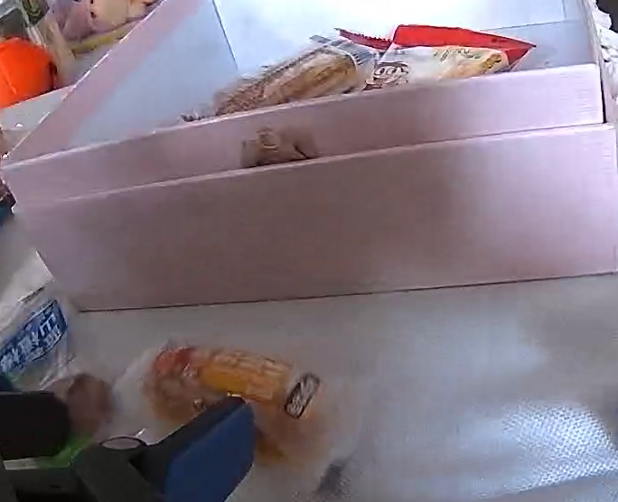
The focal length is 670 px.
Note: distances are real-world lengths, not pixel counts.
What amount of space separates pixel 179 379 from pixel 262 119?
74 millimetres

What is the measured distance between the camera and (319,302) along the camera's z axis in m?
0.214

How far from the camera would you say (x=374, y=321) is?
0.657 feet

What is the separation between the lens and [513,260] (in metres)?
0.187

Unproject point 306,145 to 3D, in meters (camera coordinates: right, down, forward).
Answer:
(-0.001, -0.028, 0.180)

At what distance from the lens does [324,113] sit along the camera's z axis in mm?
173

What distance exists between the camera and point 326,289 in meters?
0.211

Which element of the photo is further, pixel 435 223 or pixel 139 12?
pixel 139 12

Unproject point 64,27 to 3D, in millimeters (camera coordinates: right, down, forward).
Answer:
(-421, -364, 1037)

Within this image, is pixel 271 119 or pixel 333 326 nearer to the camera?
pixel 271 119

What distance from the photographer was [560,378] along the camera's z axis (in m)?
0.162

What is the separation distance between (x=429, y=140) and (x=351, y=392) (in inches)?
2.80

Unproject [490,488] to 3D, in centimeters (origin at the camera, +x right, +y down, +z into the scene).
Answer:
(4.1, 5.6, 14.6)

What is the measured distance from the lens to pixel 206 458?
4.23 inches

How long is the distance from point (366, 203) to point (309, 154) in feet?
0.068

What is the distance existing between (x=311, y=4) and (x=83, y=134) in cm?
15.4

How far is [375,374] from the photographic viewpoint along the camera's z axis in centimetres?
18.5

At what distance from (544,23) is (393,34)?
81 millimetres

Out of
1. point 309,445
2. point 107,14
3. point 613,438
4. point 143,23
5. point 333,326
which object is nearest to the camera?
point 613,438

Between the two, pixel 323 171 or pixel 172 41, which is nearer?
pixel 323 171

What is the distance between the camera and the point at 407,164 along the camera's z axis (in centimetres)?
17.4

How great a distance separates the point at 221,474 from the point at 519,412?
0.083 m

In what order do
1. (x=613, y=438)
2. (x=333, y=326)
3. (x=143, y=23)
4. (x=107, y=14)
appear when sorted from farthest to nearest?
(x=107, y=14) > (x=143, y=23) > (x=333, y=326) > (x=613, y=438)
